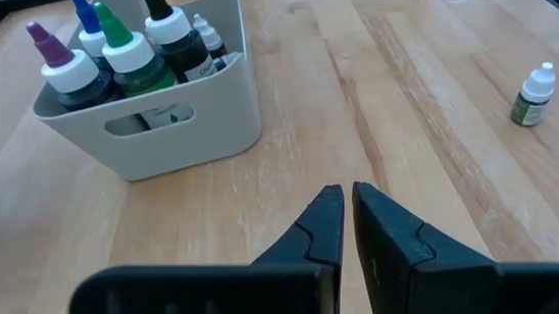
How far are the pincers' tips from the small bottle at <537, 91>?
Straight-line range from the fingertips to the small bottle at <537, 91>: 0.182 metres.
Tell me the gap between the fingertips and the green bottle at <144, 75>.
Distance from the fingertips to the green bottle at <144, 75>: 0.170 metres.
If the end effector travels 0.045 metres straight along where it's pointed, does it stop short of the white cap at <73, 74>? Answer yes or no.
yes
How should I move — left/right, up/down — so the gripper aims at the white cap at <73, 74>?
Getting the TCP in line with the white cap at <73, 74> takes 0.159 metres to the left and 0.021 metres up.
